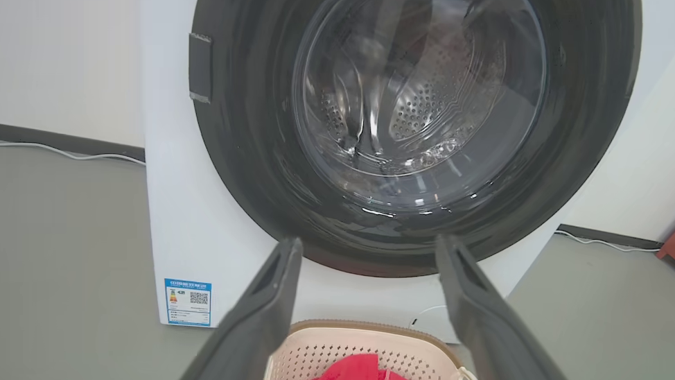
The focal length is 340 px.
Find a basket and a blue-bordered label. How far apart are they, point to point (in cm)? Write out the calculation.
Basket: at (416, 356), depth ≈ 52.4 cm
Blue-bordered label: at (188, 295), depth ≈ 51.4 cm
Offset across the image ≈ 36.8 cm
Depth offset = 52.4 − 51.4 = 1.0 cm
Total distance = √(offset across the image² + depth offset²) = √(36.8² + 1.0²) = 36.8 cm
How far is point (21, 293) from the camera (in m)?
0.549
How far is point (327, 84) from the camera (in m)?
0.390
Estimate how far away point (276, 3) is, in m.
0.312
